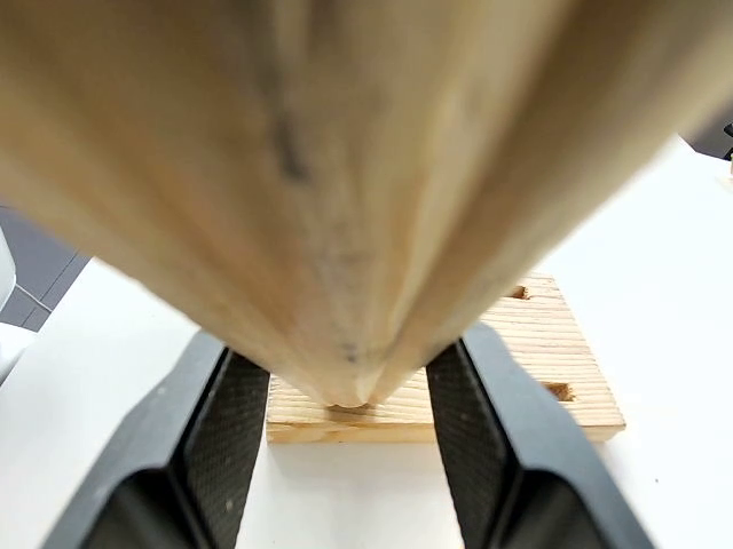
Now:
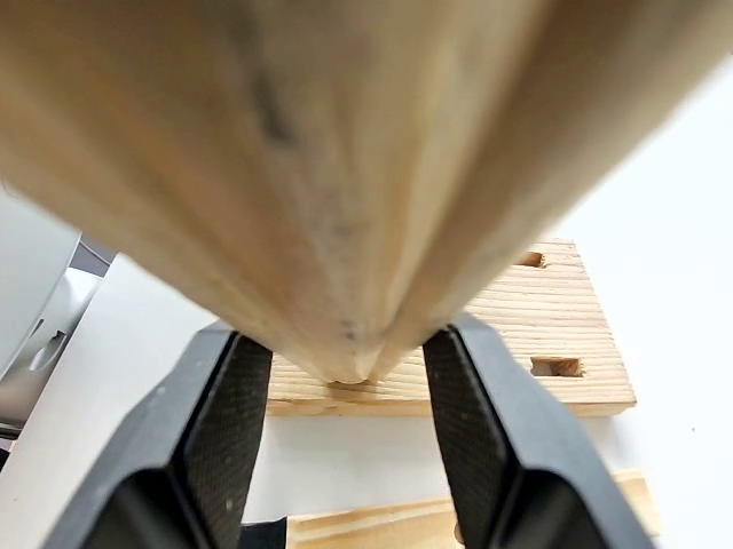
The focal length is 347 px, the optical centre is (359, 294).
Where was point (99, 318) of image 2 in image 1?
[24, 379]
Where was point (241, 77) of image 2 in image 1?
moved
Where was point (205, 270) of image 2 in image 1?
moved
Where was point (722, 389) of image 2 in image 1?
[681, 444]
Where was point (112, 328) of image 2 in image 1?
[37, 390]
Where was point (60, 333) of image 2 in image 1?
out of view
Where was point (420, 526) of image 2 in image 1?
out of view
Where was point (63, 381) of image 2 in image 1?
out of view
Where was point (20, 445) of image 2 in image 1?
out of view
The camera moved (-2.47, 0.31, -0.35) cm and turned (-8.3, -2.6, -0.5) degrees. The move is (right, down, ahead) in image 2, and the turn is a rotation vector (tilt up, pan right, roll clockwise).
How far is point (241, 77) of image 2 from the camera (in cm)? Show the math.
Match in image 1: it moved, so can't triangulate
Depth ~ 3.6 cm
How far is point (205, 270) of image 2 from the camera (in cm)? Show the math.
Match in image 1: it moved, so can't triangulate
Depth ~ 5.4 cm
